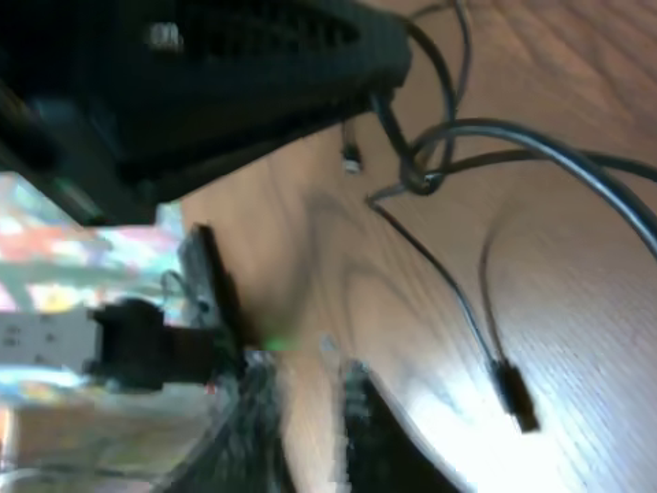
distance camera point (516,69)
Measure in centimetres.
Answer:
33.0 centimetres
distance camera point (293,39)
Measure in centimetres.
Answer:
10.8 centimetres
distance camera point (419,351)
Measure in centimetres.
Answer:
34.3 centimetres
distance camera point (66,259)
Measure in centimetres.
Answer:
103.1 centimetres
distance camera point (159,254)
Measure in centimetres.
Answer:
112.6 centimetres
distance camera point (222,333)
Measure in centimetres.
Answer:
49.6 centimetres
